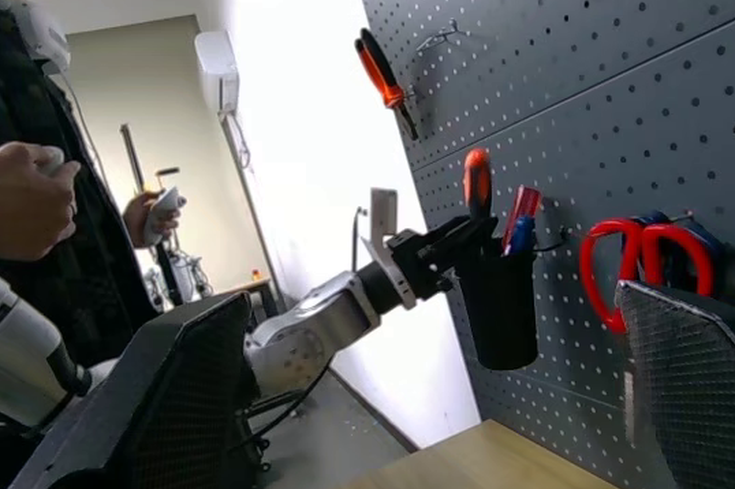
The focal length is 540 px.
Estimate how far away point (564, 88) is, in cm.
43.3
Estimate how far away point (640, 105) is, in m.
0.370
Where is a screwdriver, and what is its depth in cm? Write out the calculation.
Location: (477, 168)
Opposite edges: (477, 148), (477, 219)
Size in pixels = 219 - 148 = 71 px
Physical size: about 6.3 cm
Depth = focal length * physical size / size in pixels = 540 * 6.3 / 71 = 47.9 cm
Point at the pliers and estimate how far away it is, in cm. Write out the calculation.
Location: (373, 59)
Opposite edges: (360, 34), (415, 139)
Size in pixels = sqrt((415 - 360)^2 + (139 - 34)^2) = 119 px
Physical size: about 15.4 cm
Depth = focal length * physical size / size in pixels = 540 * 15.4 / 119 = 69.9 cm
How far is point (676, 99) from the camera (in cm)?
34.2
